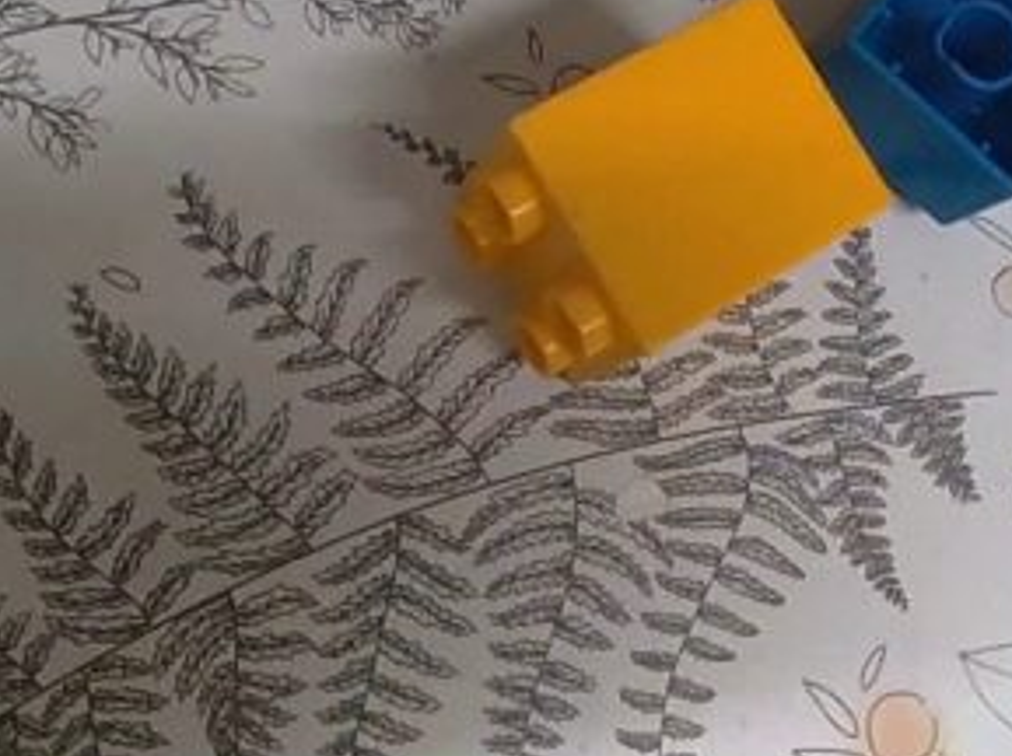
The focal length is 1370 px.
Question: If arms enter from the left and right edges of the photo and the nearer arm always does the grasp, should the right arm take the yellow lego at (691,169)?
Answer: yes

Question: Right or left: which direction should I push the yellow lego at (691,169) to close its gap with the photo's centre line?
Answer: left

